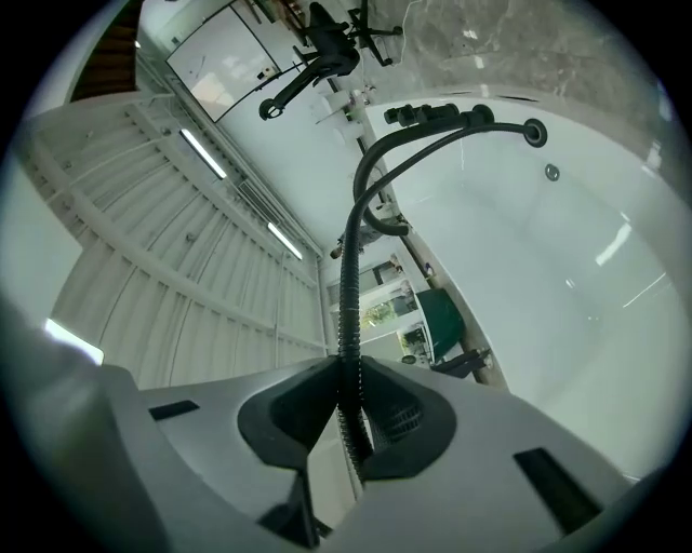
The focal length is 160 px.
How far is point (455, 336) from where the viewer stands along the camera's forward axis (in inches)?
86.41

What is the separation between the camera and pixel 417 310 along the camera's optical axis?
3201 millimetres

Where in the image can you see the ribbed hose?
(348, 304)

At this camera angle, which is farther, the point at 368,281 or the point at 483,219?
the point at 368,281

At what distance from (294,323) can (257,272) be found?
4.020ft

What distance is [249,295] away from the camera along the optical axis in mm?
2323

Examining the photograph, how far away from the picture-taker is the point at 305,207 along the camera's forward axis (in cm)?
413.5

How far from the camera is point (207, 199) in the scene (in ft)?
6.626

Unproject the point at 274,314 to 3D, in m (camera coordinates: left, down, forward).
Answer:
(1.350, 0.638, 2.679)

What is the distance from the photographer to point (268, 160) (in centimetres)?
300.1

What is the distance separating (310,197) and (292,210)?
62.2 centimetres

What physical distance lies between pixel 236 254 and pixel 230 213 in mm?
773

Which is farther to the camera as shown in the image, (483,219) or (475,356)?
(475,356)

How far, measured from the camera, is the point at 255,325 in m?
2.103

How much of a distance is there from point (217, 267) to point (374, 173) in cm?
350.5

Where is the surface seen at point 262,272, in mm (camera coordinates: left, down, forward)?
(1656, -113, 2825)

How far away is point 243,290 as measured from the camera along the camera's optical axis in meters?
2.259

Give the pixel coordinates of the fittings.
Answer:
(433,113)

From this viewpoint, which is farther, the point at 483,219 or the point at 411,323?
the point at 411,323
